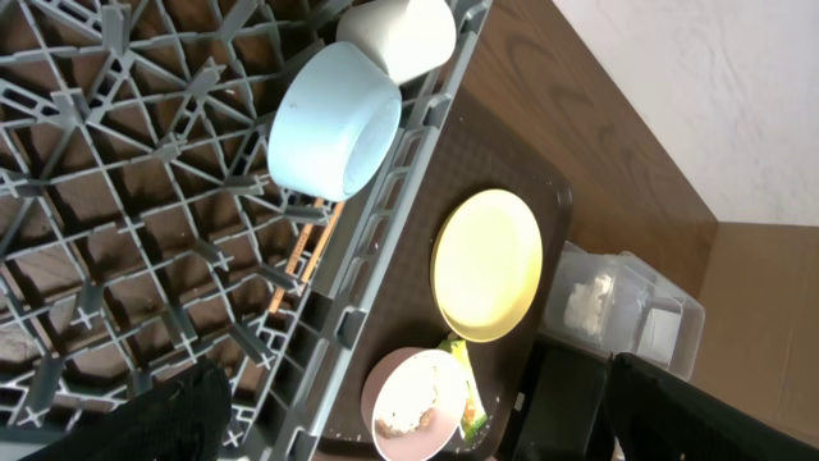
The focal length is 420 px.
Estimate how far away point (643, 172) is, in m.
0.75
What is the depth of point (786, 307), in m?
0.83
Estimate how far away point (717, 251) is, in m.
0.97
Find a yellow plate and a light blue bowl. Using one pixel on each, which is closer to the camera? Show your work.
Yellow plate: pixel (488, 251), depth ≈ 51.8 cm
Light blue bowl: pixel (334, 128), depth ≈ 26.3 cm
Compare the depths: 26.3 < 51.8
Closer: light blue bowl
